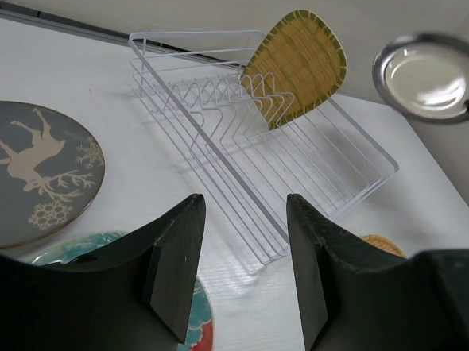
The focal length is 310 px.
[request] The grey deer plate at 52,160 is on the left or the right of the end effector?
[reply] Left
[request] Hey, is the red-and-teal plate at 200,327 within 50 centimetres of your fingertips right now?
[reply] Yes
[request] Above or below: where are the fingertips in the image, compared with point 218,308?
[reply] Above
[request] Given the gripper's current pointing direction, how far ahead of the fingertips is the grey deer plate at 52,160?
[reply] 172 millimetres
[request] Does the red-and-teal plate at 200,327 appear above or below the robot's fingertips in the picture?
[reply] Below
